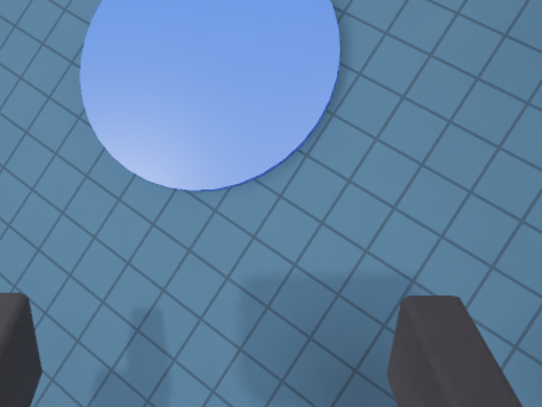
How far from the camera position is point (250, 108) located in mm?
202

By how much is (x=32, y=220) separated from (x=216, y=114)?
0.282ft

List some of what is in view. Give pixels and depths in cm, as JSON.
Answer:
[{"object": "coaster", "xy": [211, 62], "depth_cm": 20.6}]

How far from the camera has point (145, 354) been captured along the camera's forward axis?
203mm

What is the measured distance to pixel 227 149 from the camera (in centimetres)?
20.1

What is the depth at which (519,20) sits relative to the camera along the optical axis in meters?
0.193

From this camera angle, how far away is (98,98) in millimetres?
213

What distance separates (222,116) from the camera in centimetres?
20.3

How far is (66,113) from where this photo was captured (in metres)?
0.219

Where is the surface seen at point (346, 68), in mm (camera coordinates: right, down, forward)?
(27, -49, 201)

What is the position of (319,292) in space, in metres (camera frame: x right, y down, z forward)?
(0.016, 0.030, 0.195)

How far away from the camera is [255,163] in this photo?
0.199m
